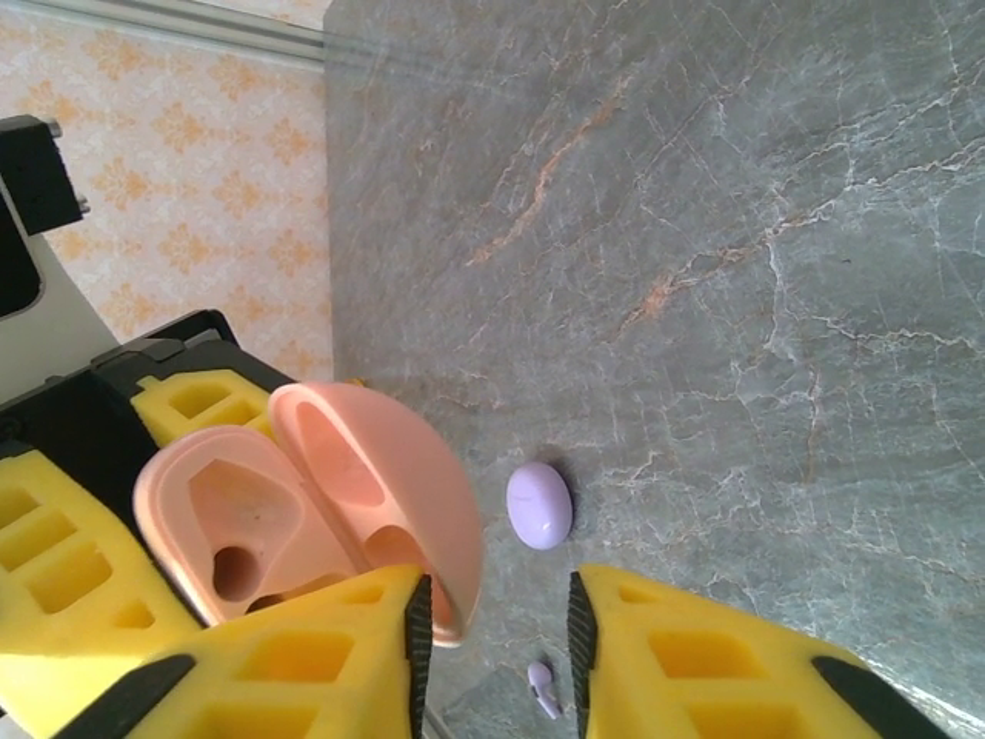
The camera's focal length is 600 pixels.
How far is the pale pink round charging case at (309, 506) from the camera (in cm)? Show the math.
True size ≈ 5.0 cm
Edge pixels: (136, 489), (479, 523)
Size in pixels = √((479 − 136)² + (523 − 489)²) = 345 px
Distance from the camera = focal length × true size / size in pixels = 600 × 5.0 / 345 = 8.7 cm
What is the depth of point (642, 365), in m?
0.285
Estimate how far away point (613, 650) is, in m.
0.065
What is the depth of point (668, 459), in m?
0.274
